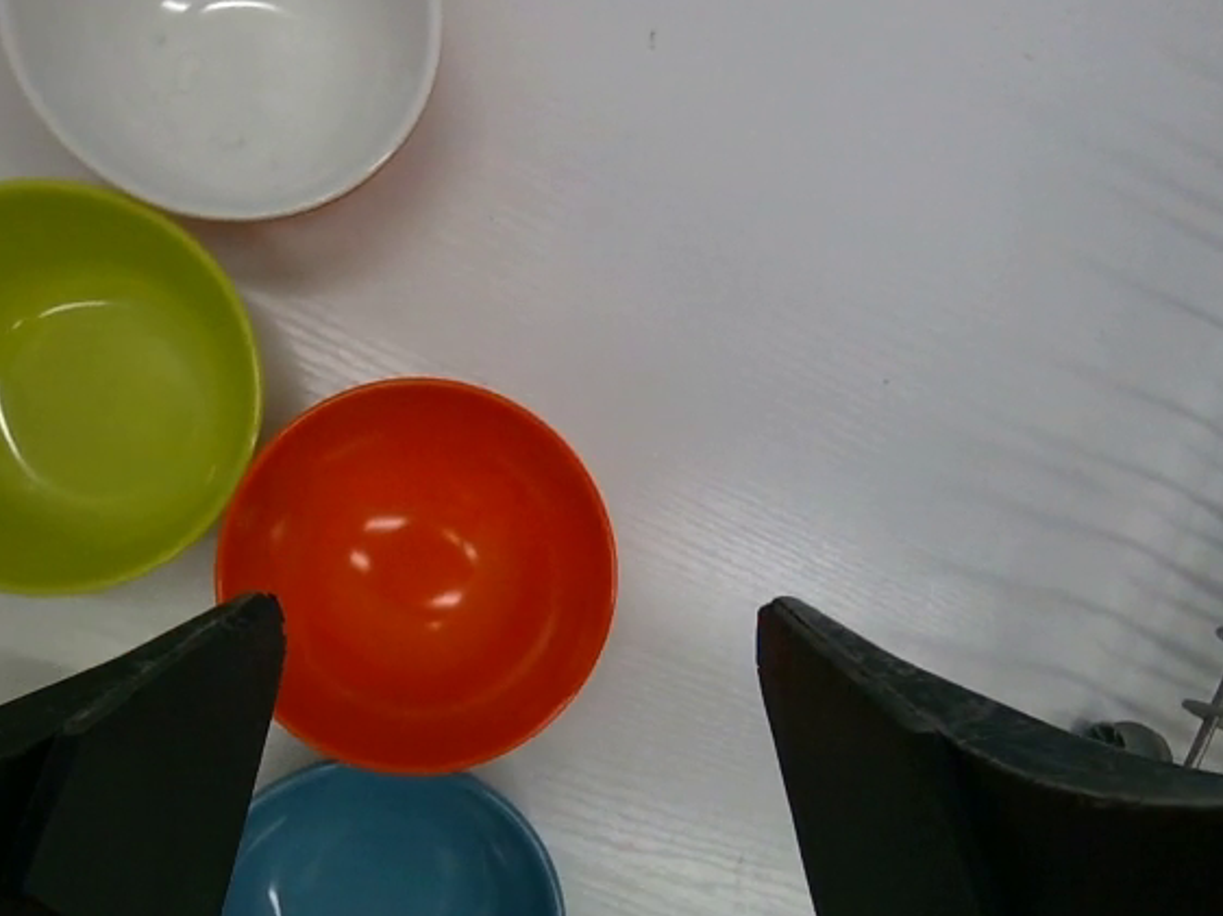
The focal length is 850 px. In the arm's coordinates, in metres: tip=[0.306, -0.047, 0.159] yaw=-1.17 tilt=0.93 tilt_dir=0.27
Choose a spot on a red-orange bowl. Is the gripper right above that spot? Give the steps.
Red-orange bowl: at (425, 527)
Spot straight below the gripper: (472, 585)
Error right in the image ≈ -0.016 m
Error up in the image ≈ 0.020 m
Image right, in the arm's axes = (cos(yaw), sin(yaw)) = (cos(-1.17), sin(-1.17)) = (0.390, -0.921)
Image up, in the arm's axes = (-sin(yaw), cos(yaw)) = (0.921, 0.390)
Move = error right * image right + error up * image up = -0.016 * (0.390, -0.921) + 0.020 * (0.921, 0.390) = (0.012, 0.023) m
Goal = tip + move = (0.306, -0.047) + (0.012, 0.023) = (0.318, -0.024) m
Length of the move = sqrt(0.012^2 + 0.023^2) = 0.026 m
Lined up (within 0.02 m)? 0.026 >= 0.02, so no
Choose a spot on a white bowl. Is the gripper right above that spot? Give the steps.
White bowl: at (223, 103)
Spot straight below the gripper: (472, 585)
Error right in the image ≈ -0.079 m
Error up in the image ≈ 0.156 m
Image right, in the arm's axes = (cos(yaw), sin(yaw)) = (cos(-1.17), sin(-1.17)) = (0.390, -0.921)
Image up, in the arm's axes = (-sin(yaw), cos(yaw)) = (0.921, 0.390)
Move = error right * image right + error up * image up = -0.079 * (0.390, -0.921) + 0.156 * (0.921, 0.390) = (0.113, 0.134) m
Goal = tip + move = (0.306, -0.047) + (0.113, 0.134) = (0.419, 0.087) m
Length of the move = sqrt(0.113^2 + 0.134^2) = 0.175 m
Lined up (within 0.02 m)? 0.175 >= 0.02, so no
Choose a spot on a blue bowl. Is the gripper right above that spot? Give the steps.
Blue bowl: at (390, 904)
Spot straight below the gripper: (472, 585)
Error right in the image ≈ -0.028 m
Error up in the image ≈ -0.110 m
Image right, in the arm's axes = (cos(yaw), sin(yaw)) = (cos(-1.17), sin(-1.17)) = (0.390, -0.921)
Image up, in the arm's axes = (-sin(yaw), cos(yaw)) = (0.921, 0.390)
Move = error right * image right + error up * image up = -0.028 * (0.390, -0.921) + (-0.110) * (0.921, 0.390) = (-0.112, -0.017) m
Goal = tip + move = (0.306, -0.047) + (-0.112, -0.017) = (0.194, -0.064) m
Length of the move = sqrt((-0.112)^2 + (-0.017)^2) = 0.113 m
Lined up (within 0.02 m)? 0.113 >= 0.02, so no
